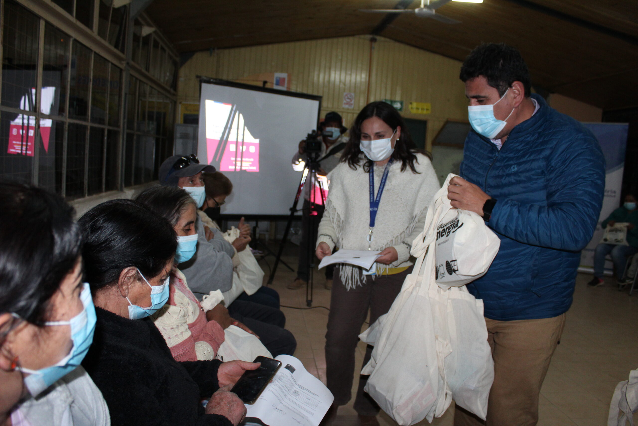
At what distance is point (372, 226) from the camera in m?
1.89

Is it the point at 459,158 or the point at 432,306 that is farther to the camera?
the point at 459,158

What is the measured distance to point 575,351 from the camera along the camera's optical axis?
317 centimetres

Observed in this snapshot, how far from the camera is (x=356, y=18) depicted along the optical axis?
6129mm

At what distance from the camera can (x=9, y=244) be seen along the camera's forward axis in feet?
1.55

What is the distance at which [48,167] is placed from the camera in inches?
107

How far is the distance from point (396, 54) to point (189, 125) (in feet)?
12.6

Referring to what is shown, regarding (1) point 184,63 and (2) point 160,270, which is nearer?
(2) point 160,270

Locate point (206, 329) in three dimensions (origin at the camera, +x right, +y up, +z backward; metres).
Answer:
(-0.44, -0.45, -1.60)

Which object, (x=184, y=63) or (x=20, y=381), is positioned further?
(x=184, y=63)

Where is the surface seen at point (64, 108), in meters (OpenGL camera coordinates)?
(-1.76, 0.72, -2.85)

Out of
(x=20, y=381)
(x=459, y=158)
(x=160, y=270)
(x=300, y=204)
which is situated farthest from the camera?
(x=459, y=158)

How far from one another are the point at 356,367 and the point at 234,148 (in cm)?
267

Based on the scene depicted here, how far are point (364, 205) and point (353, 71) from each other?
19.0 feet

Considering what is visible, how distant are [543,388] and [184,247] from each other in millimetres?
2325

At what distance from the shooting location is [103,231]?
90 cm

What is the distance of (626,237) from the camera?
207 inches

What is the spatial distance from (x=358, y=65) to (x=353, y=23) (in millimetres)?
888

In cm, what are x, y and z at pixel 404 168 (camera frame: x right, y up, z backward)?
(39, 21, -189)

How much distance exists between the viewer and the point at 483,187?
4.72 ft

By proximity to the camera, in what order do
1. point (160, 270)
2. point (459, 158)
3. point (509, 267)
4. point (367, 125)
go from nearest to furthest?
point (160, 270) → point (509, 267) → point (367, 125) → point (459, 158)

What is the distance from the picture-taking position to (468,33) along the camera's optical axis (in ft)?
19.2

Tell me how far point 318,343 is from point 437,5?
11.2 ft
